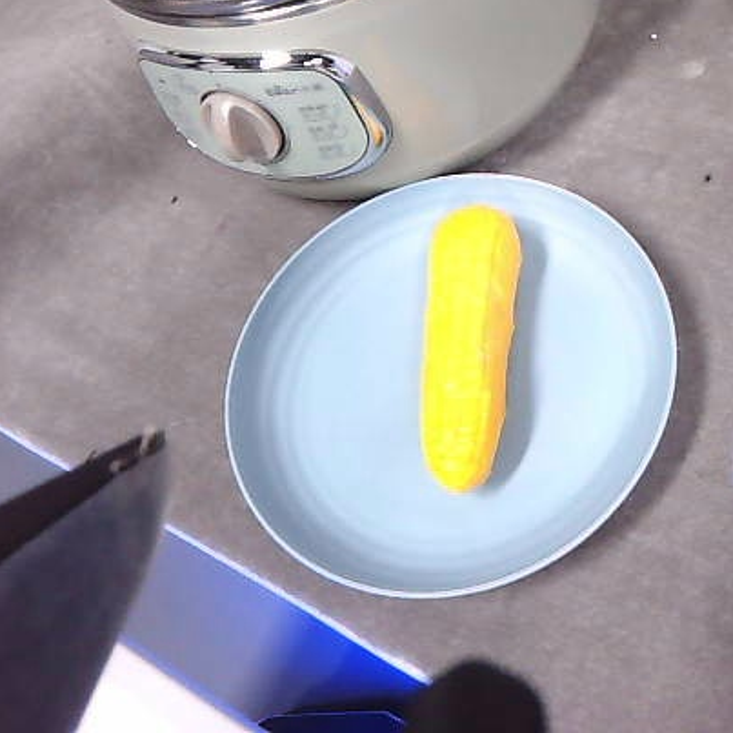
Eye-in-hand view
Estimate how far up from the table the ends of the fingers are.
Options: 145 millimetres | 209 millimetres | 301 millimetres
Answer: 209 millimetres
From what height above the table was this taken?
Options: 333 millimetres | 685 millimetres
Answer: 333 millimetres
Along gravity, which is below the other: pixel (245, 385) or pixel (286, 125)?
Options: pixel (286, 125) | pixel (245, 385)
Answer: pixel (245, 385)
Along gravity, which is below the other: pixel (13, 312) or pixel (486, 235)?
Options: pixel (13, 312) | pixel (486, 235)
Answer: pixel (13, 312)
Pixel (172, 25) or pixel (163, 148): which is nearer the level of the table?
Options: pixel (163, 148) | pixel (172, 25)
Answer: pixel (163, 148)
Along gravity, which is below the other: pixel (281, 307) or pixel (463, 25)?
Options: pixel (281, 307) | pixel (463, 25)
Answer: pixel (281, 307)
